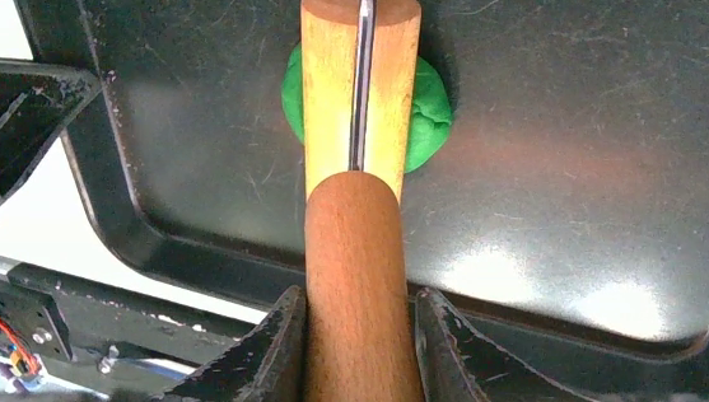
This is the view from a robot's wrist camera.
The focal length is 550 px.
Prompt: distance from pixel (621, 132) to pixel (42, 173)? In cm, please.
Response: 33.0

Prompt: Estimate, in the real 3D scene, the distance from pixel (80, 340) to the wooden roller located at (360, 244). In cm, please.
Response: 39.0

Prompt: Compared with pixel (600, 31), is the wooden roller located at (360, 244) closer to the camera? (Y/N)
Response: Y

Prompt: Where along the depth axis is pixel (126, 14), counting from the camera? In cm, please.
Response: 26.3

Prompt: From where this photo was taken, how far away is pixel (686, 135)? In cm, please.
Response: 20.0

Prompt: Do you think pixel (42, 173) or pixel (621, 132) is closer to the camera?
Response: pixel (621, 132)

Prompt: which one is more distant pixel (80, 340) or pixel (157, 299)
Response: pixel (80, 340)

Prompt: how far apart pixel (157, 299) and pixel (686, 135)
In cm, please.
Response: 33.3

